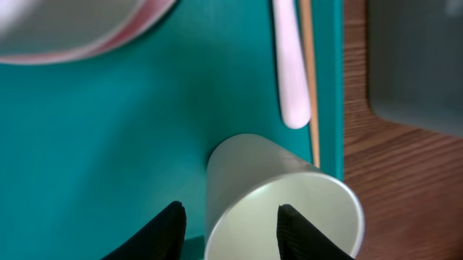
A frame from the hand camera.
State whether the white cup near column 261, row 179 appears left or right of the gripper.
right

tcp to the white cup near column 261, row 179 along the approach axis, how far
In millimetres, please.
9 mm

